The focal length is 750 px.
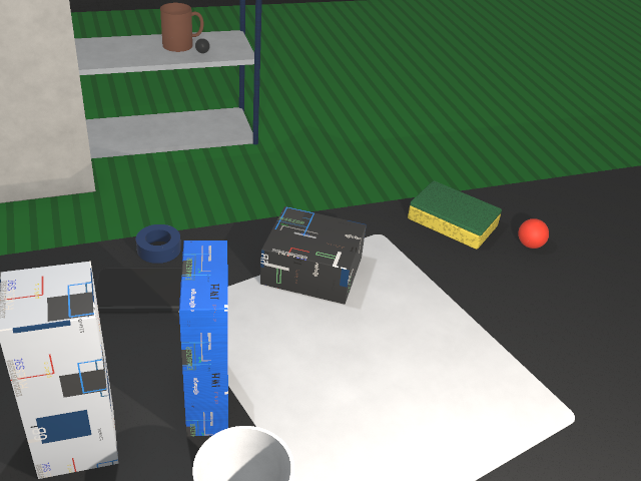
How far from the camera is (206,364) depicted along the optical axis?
0.67m

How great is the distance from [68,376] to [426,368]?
0.39m

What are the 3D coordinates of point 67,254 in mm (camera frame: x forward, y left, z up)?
(929, 315, -17)

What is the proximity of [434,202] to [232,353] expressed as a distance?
0.37m

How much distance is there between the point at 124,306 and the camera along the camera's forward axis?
2.799ft

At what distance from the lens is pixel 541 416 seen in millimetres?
785

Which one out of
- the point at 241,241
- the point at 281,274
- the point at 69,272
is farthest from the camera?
the point at 241,241

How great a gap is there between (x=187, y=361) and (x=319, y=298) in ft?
0.87

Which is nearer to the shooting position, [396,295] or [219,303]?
[219,303]

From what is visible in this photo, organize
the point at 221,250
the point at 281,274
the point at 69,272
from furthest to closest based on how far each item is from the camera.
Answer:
the point at 281,274
the point at 221,250
the point at 69,272

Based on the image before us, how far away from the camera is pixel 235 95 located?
2607 millimetres

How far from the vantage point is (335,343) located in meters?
0.84

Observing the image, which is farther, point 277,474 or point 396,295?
point 396,295

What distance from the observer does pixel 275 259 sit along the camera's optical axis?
0.88m

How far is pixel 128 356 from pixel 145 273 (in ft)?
0.41

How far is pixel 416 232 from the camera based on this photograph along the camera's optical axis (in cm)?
101.6

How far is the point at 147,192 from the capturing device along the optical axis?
2.12m

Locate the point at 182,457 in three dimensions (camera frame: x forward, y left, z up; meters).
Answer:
(0.714, 0.132, -0.207)

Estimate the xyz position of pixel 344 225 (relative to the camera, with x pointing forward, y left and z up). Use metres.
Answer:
(0.923, -0.029, 0.018)

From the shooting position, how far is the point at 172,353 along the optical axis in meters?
0.81

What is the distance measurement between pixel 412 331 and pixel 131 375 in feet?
1.04

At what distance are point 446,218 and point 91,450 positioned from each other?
1.774 ft

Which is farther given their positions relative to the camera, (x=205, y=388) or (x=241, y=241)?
(x=241, y=241)
